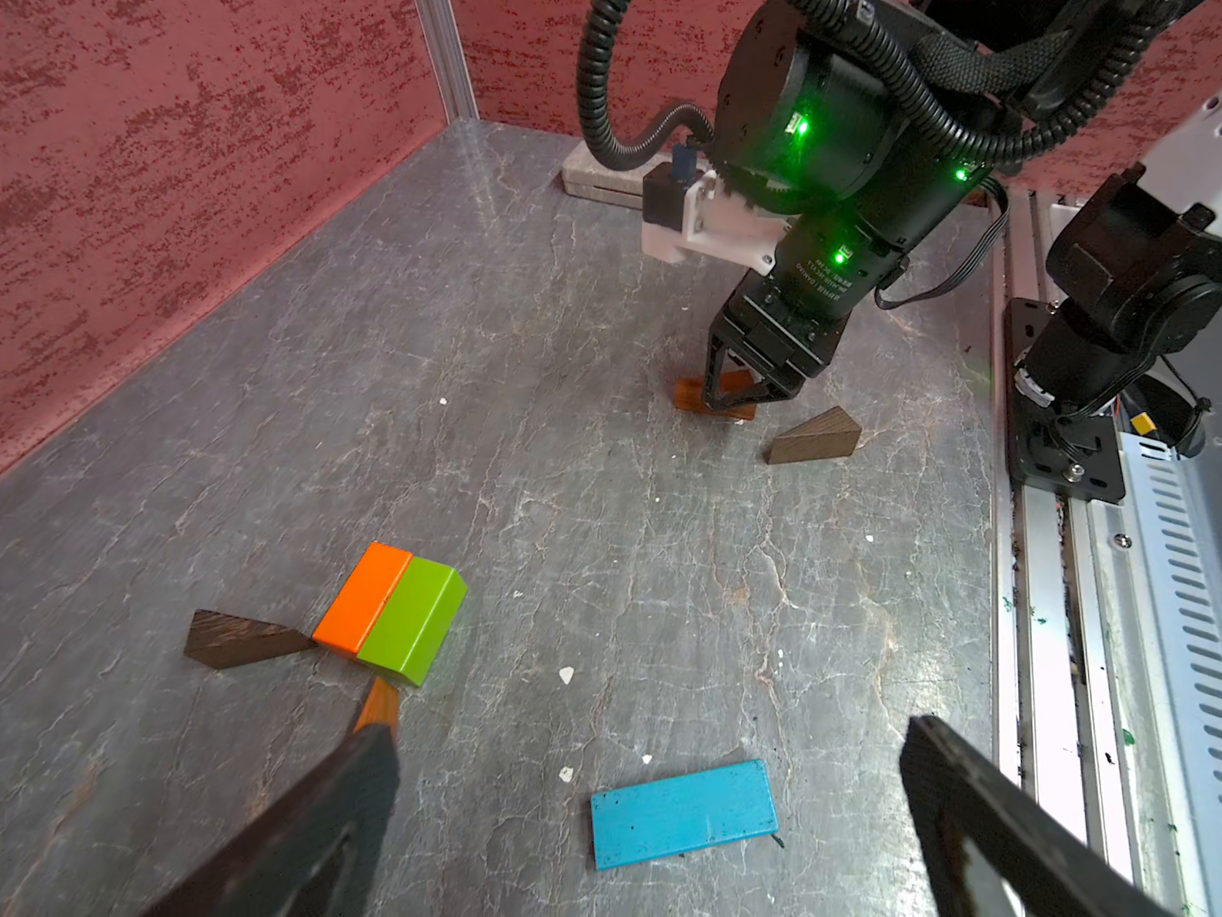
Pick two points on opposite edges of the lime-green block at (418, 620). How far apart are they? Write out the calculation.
Physical size ≈ 3.8 cm
Opposite edges: (385, 604), (445, 634)
Size in the image = √((445 - 385)² + (634 - 604)²) = 67 px
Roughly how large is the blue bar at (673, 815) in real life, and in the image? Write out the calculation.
Physical size ≈ 8.9 cm
Opposite edges: (593, 833), (772, 795)
Size in the image = √((772 - 593)² + (833 - 795)²) = 183 px
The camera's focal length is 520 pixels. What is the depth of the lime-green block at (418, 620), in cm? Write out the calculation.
Depth = focal length · physical size / size in the image = 520 · 3.8 / 67 = 29.5 cm
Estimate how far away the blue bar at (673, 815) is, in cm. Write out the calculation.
Depth = focal length · physical size / size in the image = 520 · 8.9 / 183 = 25.3 cm
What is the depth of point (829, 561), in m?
0.346
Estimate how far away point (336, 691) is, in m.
0.306
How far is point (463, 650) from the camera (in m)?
0.317
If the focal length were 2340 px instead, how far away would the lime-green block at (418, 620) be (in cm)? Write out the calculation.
Depth = focal length · physical size / size in the image = 2340 · 3.8 / 67 = 132.7 cm
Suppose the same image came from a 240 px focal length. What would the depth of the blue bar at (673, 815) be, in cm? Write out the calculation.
Depth = focal length · physical size / size in the image = 240 · 8.9 / 183 = 11.7 cm
